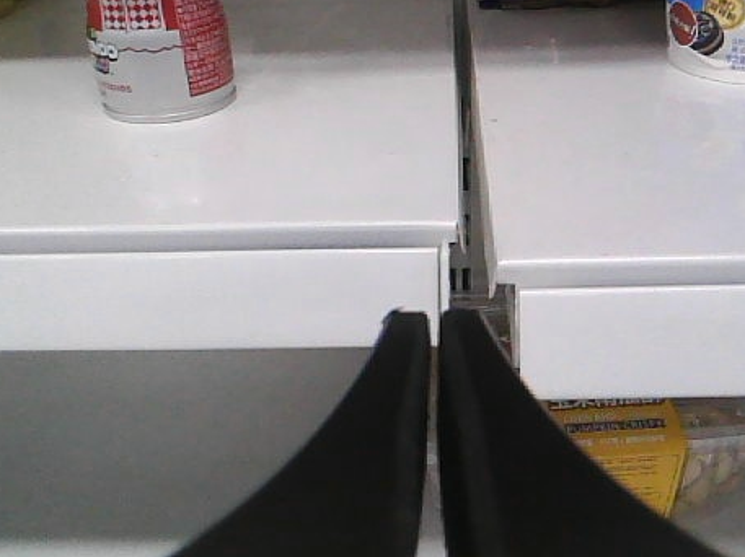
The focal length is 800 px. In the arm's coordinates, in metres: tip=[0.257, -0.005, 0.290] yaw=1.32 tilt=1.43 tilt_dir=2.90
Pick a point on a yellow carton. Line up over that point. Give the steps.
Yellow carton: pixel (633, 437)
Going straight down, the gripper lands at: (438, 531)
Gap right in the image ≈ 0.102 m
Gap up in the image ≈ 0.220 m
Image right, in the arm's axes = (cos(yaw), sin(yaw)) = (cos(1.32), sin(1.32)) = (0.248, 0.969)
Image up, in the arm's axes = (-sin(yaw), cos(yaw)) = (-0.969, 0.248)
Move = gap right · image right + gap up · image up = 0.102 · (0.248, 0.969) + 0.220 · (-0.969, 0.248) = (-0.188, 0.153) m
New position = tip + move = (0.257, -0.005) + (-0.188, 0.153) = (0.069, 0.148) m
Length of the move = √((-0.188)² + 0.153²) = 0.242 m
Lined up before the move (within 0.02 m)? 0.242 ≥ 0.02, so no
